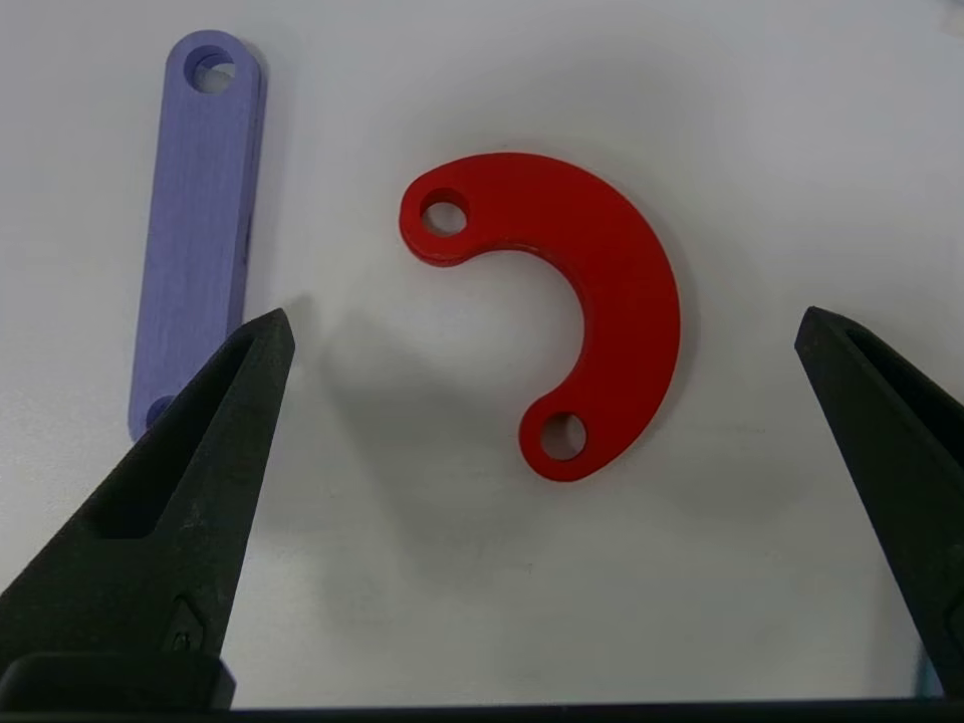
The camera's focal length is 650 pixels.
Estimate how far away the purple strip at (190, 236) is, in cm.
12.6
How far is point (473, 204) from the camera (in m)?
0.130
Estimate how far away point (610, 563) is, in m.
0.133
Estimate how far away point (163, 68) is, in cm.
14.0
